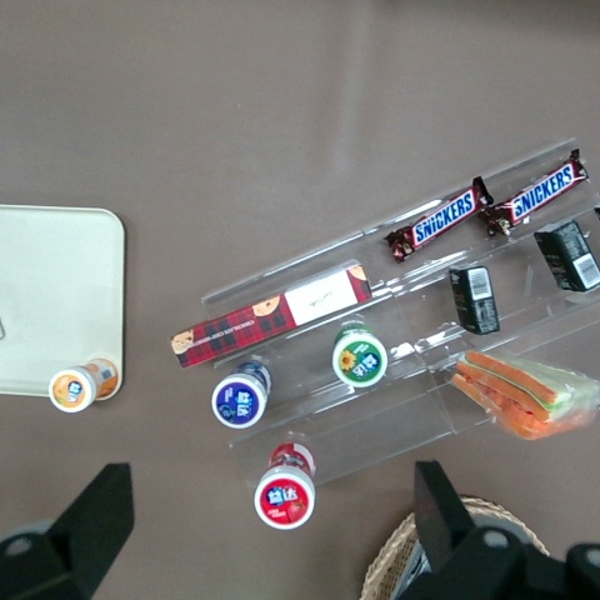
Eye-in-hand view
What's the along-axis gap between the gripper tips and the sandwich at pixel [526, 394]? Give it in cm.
25.3 cm
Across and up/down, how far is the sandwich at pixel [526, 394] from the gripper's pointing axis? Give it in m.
0.197 m right and 0.060 m down
